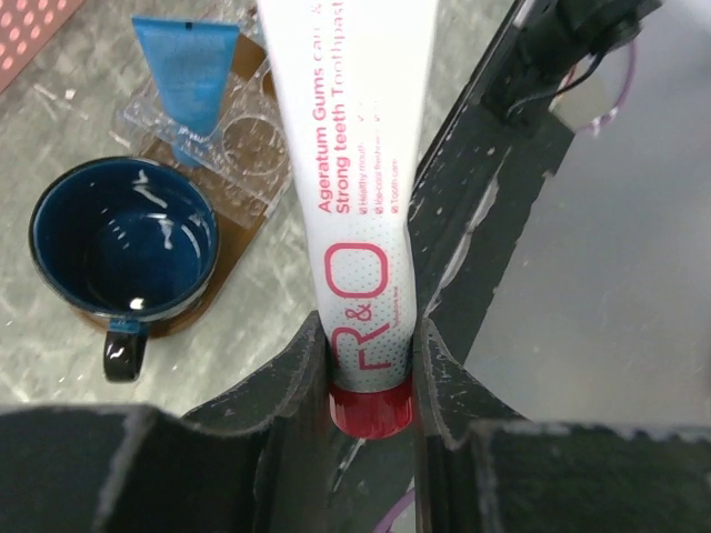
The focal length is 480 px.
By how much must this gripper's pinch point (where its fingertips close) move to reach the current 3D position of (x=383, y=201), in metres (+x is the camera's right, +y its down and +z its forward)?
(-0.001, -0.033, -0.044)

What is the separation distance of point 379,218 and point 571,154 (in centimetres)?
47.6

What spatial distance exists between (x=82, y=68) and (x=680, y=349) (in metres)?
0.64

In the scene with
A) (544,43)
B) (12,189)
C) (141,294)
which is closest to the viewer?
(141,294)

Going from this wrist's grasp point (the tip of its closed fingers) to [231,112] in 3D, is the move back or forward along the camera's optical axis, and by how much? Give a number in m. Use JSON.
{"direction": "forward", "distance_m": 0.148}

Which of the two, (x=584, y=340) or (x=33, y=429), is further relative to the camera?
(x=584, y=340)

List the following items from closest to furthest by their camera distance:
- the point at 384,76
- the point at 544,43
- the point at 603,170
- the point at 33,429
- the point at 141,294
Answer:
1. the point at 33,429
2. the point at 384,76
3. the point at 141,294
4. the point at 544,43
5. the point at 603,170

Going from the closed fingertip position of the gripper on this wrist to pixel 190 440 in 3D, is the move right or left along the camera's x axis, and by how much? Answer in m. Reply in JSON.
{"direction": "left", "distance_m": 0.019}

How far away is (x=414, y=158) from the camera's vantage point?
0.11 metres

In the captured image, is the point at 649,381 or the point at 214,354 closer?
the point at 214,354

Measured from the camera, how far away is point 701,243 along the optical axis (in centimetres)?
54.8

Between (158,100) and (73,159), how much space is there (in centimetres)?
12.5

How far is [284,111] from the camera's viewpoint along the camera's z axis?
0.10 metres

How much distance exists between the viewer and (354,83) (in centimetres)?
9.8

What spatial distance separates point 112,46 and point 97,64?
0.02 metres

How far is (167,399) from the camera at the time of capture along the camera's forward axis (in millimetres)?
358

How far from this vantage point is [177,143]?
0.28 metres

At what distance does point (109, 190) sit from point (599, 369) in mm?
458

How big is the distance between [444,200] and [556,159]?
14.7 centimetres

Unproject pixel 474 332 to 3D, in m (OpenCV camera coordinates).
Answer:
(0.111, 0.061, 0.434)

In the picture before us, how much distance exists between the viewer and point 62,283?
0.26 m

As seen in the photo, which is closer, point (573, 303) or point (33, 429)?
point (33, 429)

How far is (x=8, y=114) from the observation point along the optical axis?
0.36m

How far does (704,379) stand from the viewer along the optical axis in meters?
0.51

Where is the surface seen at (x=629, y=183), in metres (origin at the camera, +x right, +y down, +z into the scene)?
(0.316, -0.096, 0.526)

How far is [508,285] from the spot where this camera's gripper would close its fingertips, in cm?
33.6

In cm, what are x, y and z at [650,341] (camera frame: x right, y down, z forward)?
(32.5, 8.3, 49.8)
